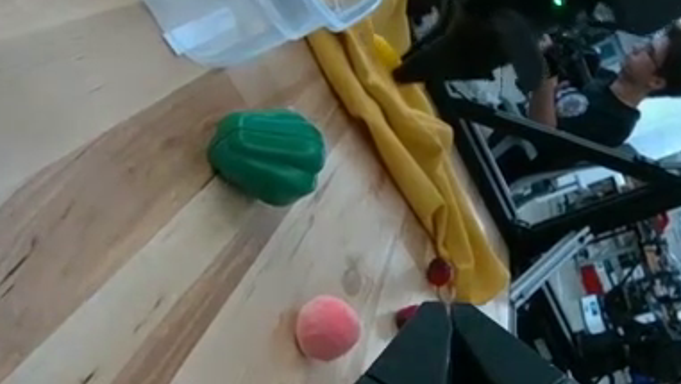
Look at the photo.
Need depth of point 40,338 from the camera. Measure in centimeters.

19.0 centimeters

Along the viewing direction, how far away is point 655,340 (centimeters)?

78.0 centimeters

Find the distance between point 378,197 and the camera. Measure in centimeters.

47.3 centimeters

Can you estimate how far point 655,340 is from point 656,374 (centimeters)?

4.8 centimeters

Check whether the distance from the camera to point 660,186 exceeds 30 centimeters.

yes

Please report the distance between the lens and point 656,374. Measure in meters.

0.763 meters

